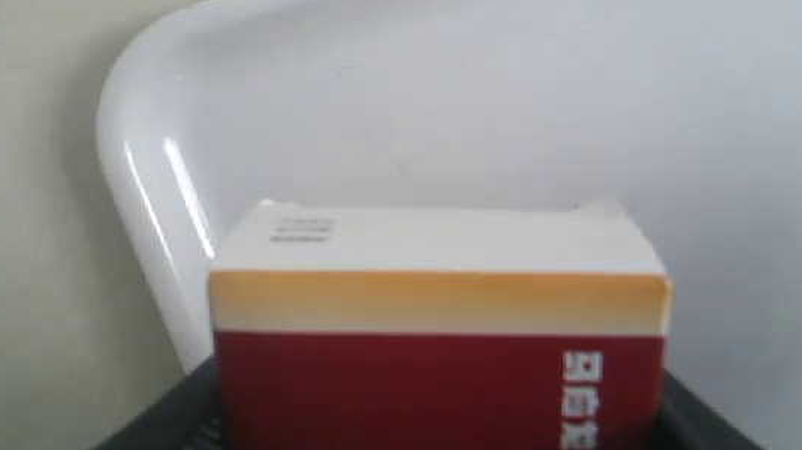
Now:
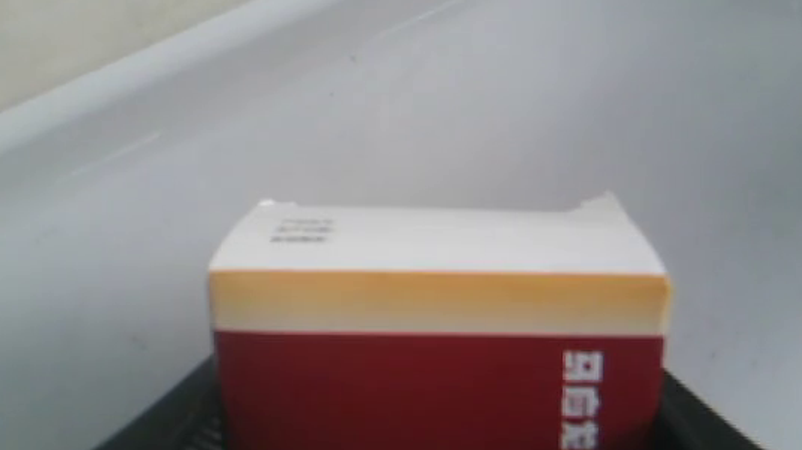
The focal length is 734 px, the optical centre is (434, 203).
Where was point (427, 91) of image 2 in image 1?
out of view
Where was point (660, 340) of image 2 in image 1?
on the gripper
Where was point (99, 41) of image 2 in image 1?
out of view
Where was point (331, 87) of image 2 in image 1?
out of view
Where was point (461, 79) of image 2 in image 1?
out of view
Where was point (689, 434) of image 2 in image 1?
on the gripper
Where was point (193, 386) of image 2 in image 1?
on the gripper
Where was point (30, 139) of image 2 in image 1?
out of view
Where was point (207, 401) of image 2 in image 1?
on the gripper
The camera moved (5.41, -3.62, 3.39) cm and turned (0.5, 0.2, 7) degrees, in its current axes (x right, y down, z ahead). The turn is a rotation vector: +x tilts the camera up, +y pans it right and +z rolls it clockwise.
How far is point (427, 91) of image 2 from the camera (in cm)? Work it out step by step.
Match in image 1: out of view, so can't triangulate
Depth by eye ~ 16.5 cm
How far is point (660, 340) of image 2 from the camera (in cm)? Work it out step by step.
Match in image 1: it moves with the camera, so can't triangulate
Depth by eye ~ 9.1 cm
